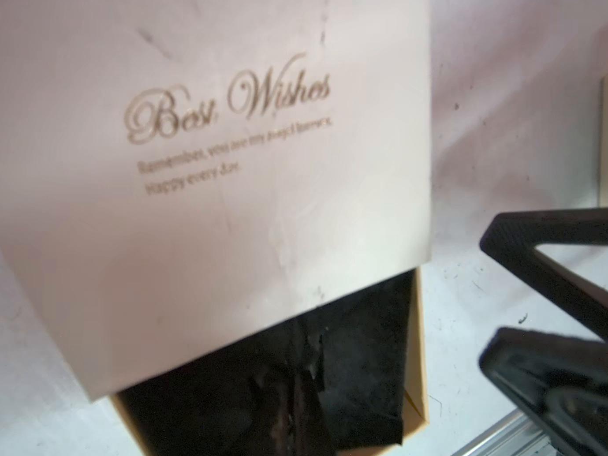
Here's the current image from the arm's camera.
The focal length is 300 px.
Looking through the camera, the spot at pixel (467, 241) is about 14.3 centimeters away.
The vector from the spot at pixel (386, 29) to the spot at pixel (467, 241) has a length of 10.3 centimeters.
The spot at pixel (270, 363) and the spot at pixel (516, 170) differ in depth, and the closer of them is the spot at pixel (270, 363).
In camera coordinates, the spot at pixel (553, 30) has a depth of 12.1 centimeters.
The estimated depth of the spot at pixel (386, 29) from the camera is 7.1 centimeters.
